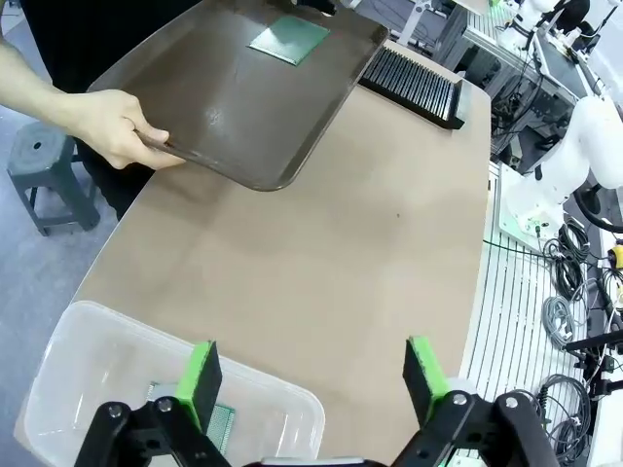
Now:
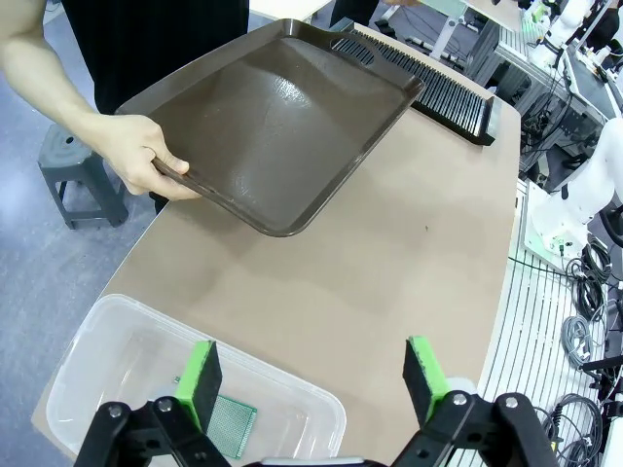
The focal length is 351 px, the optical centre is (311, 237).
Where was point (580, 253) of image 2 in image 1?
[557, 233]
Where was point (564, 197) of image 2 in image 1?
[537, 178]
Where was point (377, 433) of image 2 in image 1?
[359, 427]
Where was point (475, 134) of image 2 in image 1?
[444, 118]
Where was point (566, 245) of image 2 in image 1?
[542, 226]
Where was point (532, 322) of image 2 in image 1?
[512, 304]
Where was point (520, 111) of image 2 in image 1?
[490, 94]
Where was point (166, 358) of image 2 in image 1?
[141, 363]
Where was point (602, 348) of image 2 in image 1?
[584, 327]
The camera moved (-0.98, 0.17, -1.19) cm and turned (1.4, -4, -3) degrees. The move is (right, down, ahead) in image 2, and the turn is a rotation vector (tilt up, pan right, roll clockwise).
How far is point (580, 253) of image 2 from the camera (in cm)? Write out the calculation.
Match in image 1: (557, 233)
Lens distortion: too large to triangulate
Estimated depth ≈ 83.2 cm
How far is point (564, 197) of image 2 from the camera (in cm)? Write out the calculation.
Match in image 1: (537, 178)
Lens distortion: too large to triangulate
Estimated depth ≈ 74.6 cm
